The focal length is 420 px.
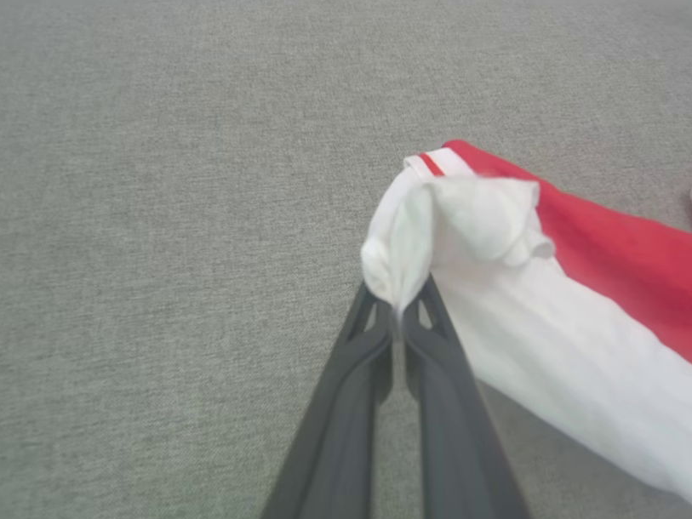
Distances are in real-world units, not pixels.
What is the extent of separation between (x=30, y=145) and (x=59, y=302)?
0.302 ft

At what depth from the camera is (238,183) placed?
205mm

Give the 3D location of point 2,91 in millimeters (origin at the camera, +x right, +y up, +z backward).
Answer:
(-183, 90, -243)

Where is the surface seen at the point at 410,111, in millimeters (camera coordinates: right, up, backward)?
(36, 83, -228)

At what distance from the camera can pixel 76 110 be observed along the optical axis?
0.232m

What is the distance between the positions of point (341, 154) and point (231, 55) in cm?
10.3

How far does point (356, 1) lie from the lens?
11.59 inches

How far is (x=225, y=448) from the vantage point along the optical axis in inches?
6.06

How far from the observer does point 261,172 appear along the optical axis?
208 millimetres

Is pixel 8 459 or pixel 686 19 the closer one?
pixel 8 459

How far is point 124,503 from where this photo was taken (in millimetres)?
149

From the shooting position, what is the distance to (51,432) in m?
0.159

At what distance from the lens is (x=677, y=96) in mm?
239

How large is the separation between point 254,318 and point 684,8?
0.437 m

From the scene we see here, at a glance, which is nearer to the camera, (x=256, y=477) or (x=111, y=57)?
(x=256, y=477)

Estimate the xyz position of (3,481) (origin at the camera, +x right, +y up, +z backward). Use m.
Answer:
(-0.113, -0.074, -0.154)

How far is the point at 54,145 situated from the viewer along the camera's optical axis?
22.0cm

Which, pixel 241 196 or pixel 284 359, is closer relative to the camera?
pixel 284 359

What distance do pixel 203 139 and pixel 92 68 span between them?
92 millimetres

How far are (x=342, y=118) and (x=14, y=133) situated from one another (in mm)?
161

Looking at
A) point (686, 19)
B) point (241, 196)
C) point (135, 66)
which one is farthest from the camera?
point (686, 19)

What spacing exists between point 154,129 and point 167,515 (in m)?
0.171

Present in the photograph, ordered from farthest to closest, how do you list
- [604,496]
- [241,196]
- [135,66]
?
[135,66], [241,196], [604,496]
